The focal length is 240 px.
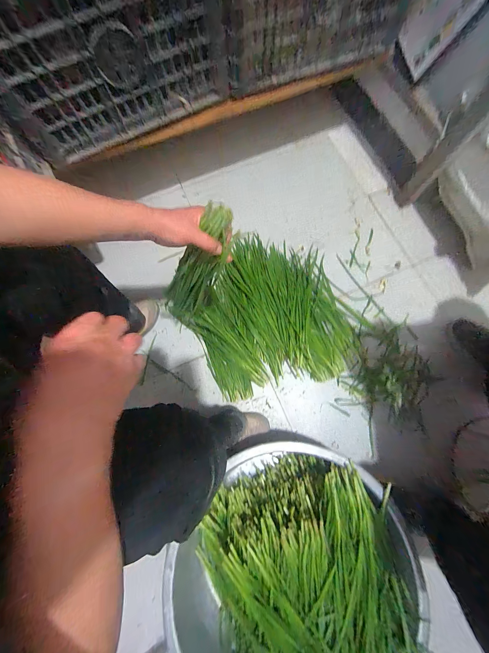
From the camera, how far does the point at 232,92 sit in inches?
23.84

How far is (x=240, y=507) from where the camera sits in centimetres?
54.7

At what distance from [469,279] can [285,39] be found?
0.83 metres

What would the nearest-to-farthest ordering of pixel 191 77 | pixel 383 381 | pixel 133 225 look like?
pixel 133 225 < pixel 191 77 < pixel 383 381

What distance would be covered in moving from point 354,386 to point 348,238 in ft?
1.58

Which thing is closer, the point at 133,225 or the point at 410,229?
the point at 133,225

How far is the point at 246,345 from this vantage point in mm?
690

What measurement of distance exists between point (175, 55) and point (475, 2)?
67.1 cm

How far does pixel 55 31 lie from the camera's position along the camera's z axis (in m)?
0.39

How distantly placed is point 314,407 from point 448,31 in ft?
3.27

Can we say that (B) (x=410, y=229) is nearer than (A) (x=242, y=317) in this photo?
No

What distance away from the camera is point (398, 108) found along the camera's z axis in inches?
28.67

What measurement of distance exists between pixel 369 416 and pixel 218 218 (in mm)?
645

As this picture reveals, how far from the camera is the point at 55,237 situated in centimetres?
28.8

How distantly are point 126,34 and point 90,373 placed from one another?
2.089 feet

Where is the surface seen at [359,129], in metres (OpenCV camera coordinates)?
(0.387, -0.663, 0.809)

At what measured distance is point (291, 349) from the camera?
66.8 cm

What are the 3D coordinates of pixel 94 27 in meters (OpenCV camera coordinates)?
(-0.256, -0.511, 0.410)

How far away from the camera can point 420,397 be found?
2.174 ft

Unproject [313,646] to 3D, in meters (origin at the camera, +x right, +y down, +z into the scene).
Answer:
(0.136, 0.633, 0.474)

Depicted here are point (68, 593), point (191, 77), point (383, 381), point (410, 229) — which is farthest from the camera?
point (410, 229)

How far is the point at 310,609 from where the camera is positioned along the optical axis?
17.97 inches
